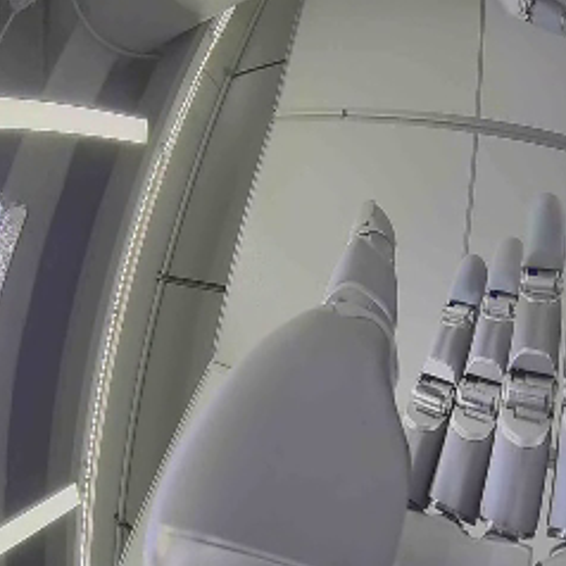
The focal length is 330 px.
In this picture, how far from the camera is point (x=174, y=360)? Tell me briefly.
Point (x=174, y=360) lies at roughly 71.5 in from the camera.

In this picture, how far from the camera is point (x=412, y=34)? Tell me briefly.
Point (x=412, y=34) lies at roughly 42.7 in from the camera.

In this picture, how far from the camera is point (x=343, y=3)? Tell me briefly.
Point (x=343, y=3) lies at roughly 50.8 in from the camera.

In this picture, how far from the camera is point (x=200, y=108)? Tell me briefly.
Point (x=200, y=108) lies at roughly 76.1 in from the camera.

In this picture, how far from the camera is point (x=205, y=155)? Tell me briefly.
Point (x=205, y=155) lies at roughly 78.3 in from the camera.

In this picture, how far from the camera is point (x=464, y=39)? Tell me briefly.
Point (x=464, y=39) lies at roughly 38.1 in from the camera.

